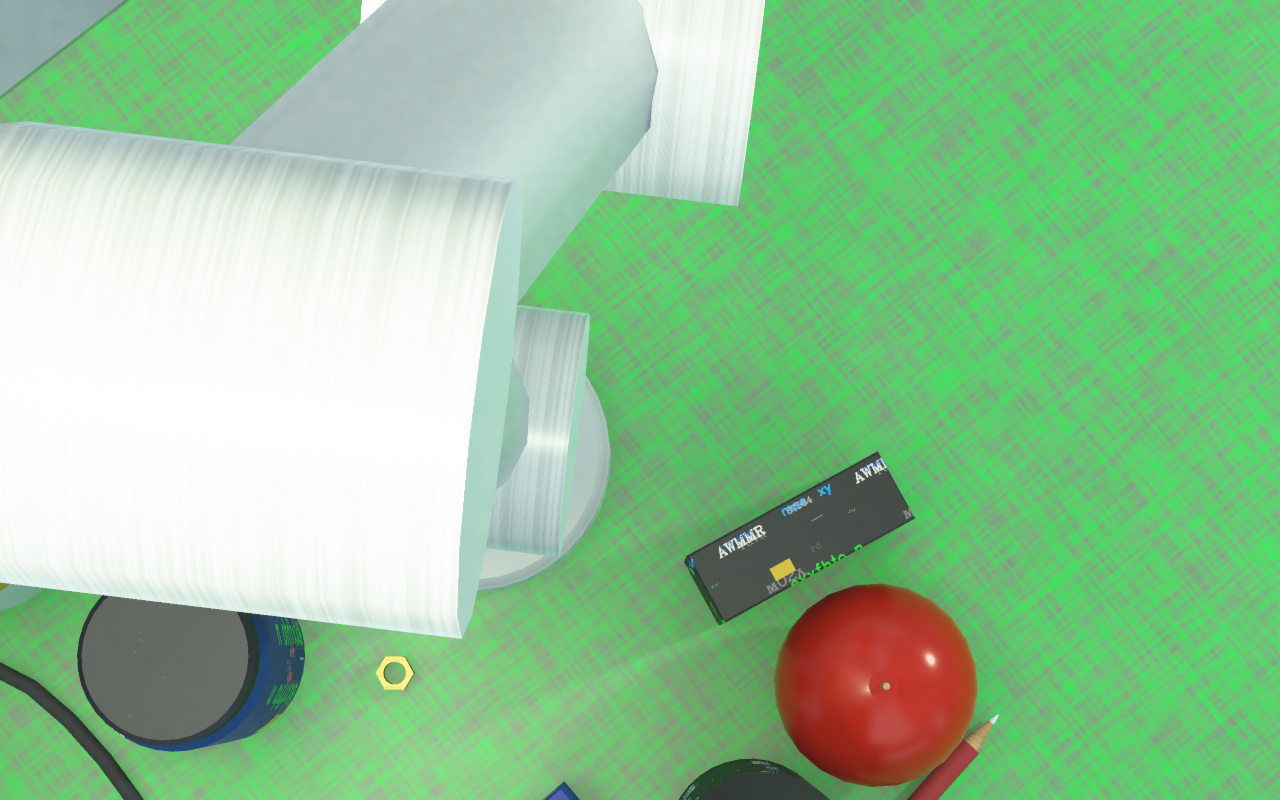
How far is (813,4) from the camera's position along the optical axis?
40.30 inches

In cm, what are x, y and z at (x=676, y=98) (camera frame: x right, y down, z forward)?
(0.8, -6.6, 55.7)

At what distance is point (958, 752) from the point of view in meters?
0.986

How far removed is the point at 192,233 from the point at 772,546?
54.4 centimetres

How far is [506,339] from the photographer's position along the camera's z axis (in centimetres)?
46.0

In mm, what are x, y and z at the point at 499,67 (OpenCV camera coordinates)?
(-28, -65, 497)

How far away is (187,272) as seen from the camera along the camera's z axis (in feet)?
1.335

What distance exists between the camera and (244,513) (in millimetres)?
409

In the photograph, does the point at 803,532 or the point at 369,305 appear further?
the point at 803,532

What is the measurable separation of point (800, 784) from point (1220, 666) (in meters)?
0.223

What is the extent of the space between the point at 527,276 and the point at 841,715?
46.8 centimetres

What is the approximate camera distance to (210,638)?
0.881 meters

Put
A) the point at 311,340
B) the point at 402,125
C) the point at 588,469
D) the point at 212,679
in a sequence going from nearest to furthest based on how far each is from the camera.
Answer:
the point at 311,340 → the point at 402,125 → the point at 212,679 → the point at 588,469

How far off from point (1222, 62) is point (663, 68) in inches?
20.61

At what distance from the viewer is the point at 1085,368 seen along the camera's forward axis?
100.9 centimetres

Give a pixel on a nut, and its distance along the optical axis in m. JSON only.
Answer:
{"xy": [383, 677], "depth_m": 0.990}

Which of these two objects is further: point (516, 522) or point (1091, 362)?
point (1091, 362)

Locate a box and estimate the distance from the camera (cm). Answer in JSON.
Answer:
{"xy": [798, 538], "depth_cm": 93.5}

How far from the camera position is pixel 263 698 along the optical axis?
0.909 metres
